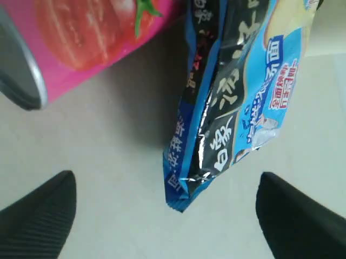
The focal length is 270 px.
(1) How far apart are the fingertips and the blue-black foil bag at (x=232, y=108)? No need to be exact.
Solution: The gap is 7 centimetres.
